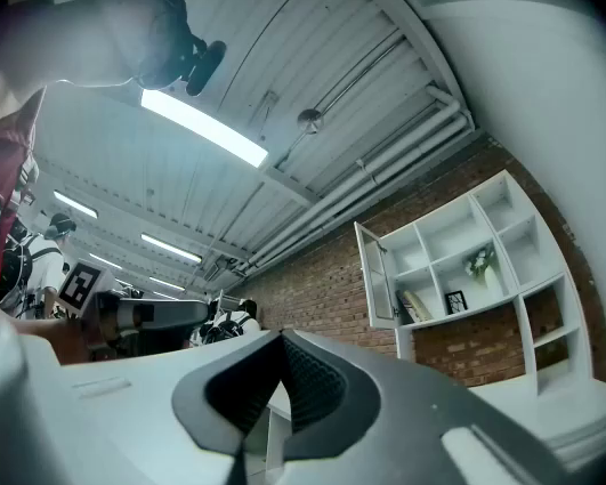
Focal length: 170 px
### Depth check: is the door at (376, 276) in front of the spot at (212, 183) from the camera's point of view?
Yes.

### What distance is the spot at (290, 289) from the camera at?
Approximately 243.8cm.

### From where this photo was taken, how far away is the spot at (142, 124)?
Estimated at 122.3cm.

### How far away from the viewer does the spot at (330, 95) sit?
Maybe 126.4cm.

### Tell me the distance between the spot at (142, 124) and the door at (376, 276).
They're about 268.2cm apart.

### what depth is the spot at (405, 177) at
That's 150.8cm.

